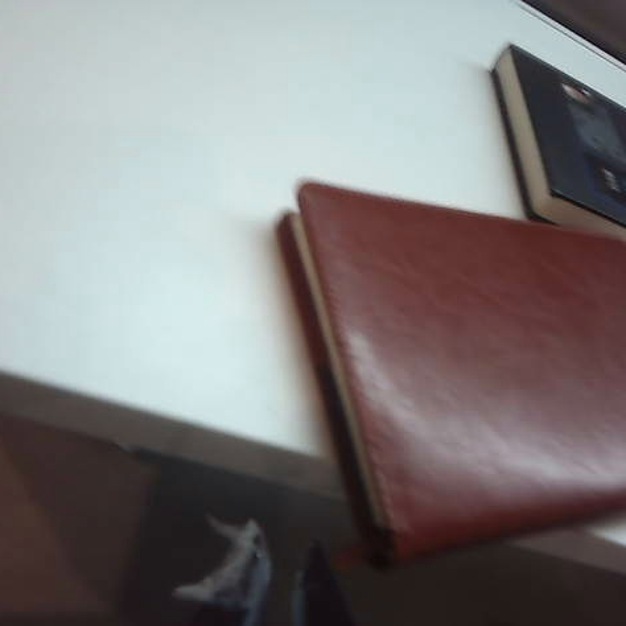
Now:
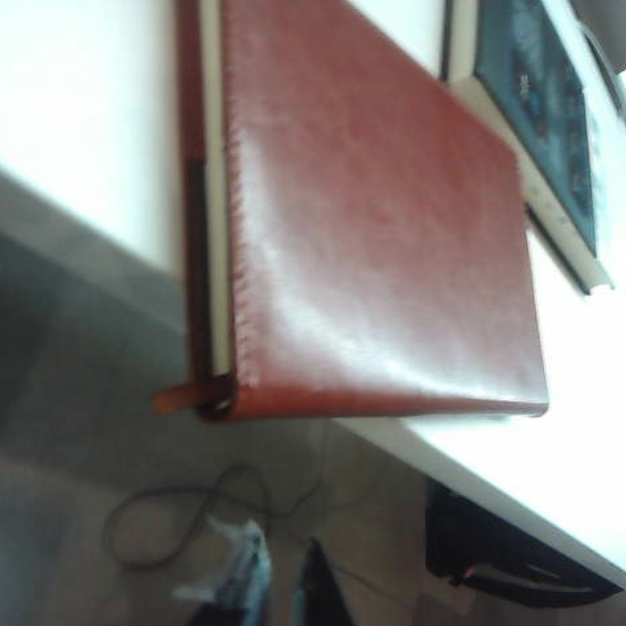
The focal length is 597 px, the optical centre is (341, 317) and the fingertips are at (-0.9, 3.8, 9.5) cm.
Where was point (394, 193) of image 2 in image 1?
[497, 328]
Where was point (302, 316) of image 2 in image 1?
[436, 459]
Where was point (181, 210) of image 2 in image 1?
[322, 409]
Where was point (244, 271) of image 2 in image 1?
[375, 437]
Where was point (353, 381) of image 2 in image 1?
[503, 502]
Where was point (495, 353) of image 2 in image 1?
out of view
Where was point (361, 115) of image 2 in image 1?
[445, 280]
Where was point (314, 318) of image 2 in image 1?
[449, 458]
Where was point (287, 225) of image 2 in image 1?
[404, 390]
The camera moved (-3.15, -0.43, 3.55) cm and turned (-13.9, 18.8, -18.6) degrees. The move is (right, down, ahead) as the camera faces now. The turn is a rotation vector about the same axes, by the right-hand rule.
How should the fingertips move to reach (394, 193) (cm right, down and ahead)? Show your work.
Same point in image 1: (497, 328)
Lens distortion: small
With the camera's turn undone = (497, 328) rotated by (13.9, -18.8, 18.6) degrees = (313, 202)
Parallax in x = 313 − 394 = -81 px
Pixels from centre = 313 − 341 = -28 px
Depth = (focal length × move right − pixels from centre × move ahead) ÷ parallax = (597 × (-3.15) − (-28) × 3.55) ÷ (-81) = (-1880.55 − (-99.4)) ÷ (-81) = -1781.15 ÷ (-81) = 22.0 cm
Right of the camera = (x − centre x) × depth ÷ focal length = (394 − 341) × 22.0 ÷ 597 = 2.0 cm
Down from the camera = (y − centre y) × depth ÷ focal length = (193 − 317) × 22.0 ÷ 597 = -4.6 cm
From the fingertips = (right, down, depth) − fingertips = (2.0, -4.6, 22.0) − (-0.9, 3.8, 9.5) = (2.9, -8.4, 12.5) cm
Would closing now pinch that exact spot? no
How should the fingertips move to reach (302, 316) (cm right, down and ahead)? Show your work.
Same point in image 1: (436, 459)
Lens distortion: small
With the camera's turn undone = (436, 459) rotated by (13.9, -18.8, 18.6) degrees = (215, 304)
Parallax in x = 215 − 302 = -87 px
Pixels from centre = 215 − 341 = -126 px
Depth = (focal length × move right − pixels from centre × move ahead) ÷ parallax = (597 × (-3.15) − (-126) × 3.55) ÷ (-87) = (-1880.55 − (-447.3)) ÷ (-87) = -1433.25 ÷ (-87) = 16.5 cm
Right of the camera = (x − centre x) × depth ÷ focal length = (302 − 341) × 16.5 ÷ 597 = -1.1 cm
Down from the camera = (y − centre y) × depth ÷ focal length = (316 − 317) × 16.5 ÷ 597 = 0.0 cm
From the fingertips = (right, down, depth) − fingertips = (-1.1, 0.0, 16.5) − (-0.9, 3.8, 9.5) = (-0.2, -3.8, 7.0) cm
Would closing now pinch that exact spot? no
